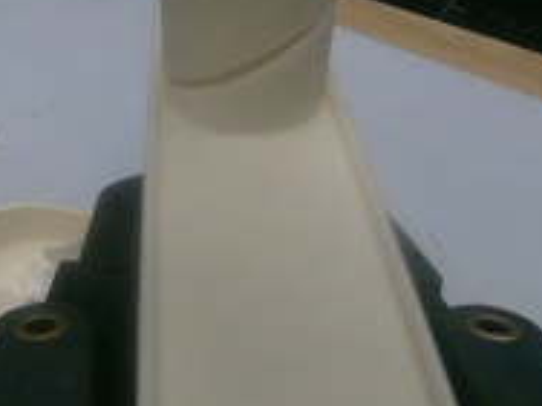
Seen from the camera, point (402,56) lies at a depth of 39 centimetres.
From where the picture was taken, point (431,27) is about 46 centimetres away.
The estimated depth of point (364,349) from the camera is 7 centimetres.
